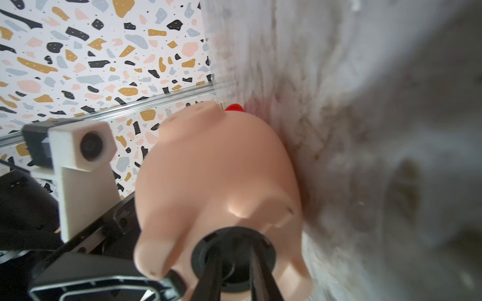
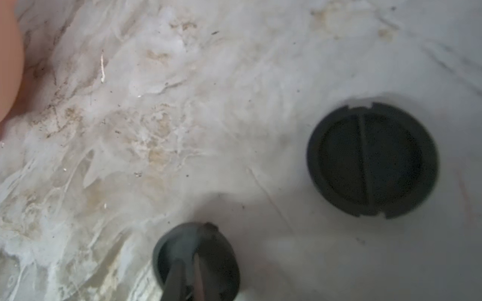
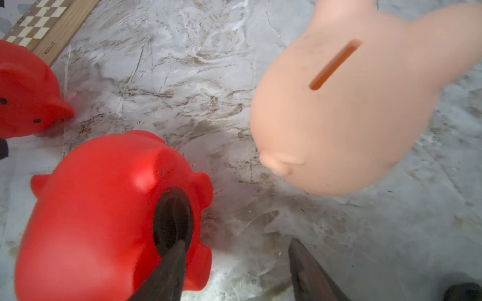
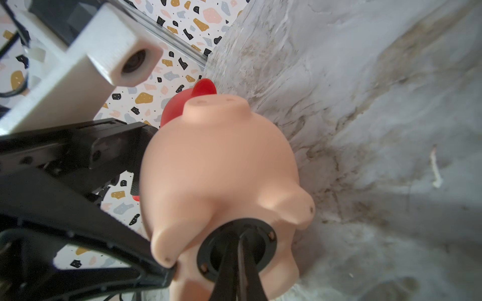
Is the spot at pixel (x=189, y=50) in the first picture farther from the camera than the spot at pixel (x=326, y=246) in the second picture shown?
Yep.

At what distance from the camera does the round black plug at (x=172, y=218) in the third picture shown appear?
99 millimeters.

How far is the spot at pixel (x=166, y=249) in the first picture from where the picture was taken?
77 millimeters.

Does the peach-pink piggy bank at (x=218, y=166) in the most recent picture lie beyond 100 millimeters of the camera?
Nope.

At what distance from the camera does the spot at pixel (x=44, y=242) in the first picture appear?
159 millimeters.

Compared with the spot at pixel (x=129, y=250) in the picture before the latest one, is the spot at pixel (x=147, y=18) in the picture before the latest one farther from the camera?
Yep.

